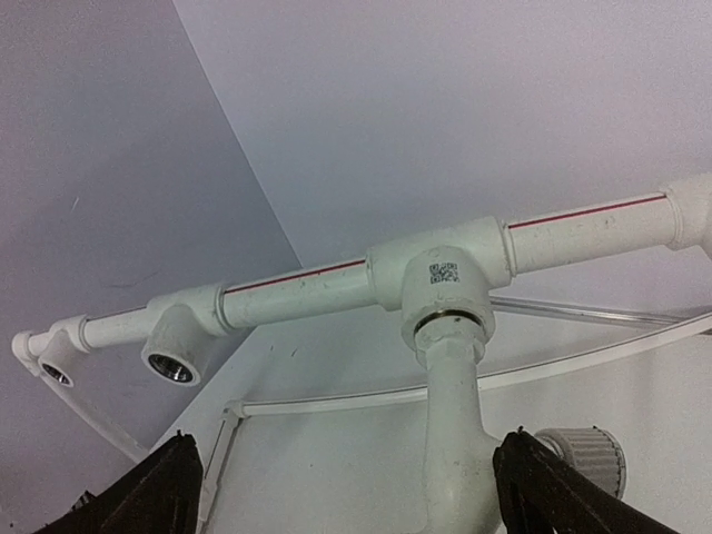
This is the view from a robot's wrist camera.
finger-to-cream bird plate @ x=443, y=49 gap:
not in frame
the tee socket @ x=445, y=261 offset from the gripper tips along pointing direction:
8 cm
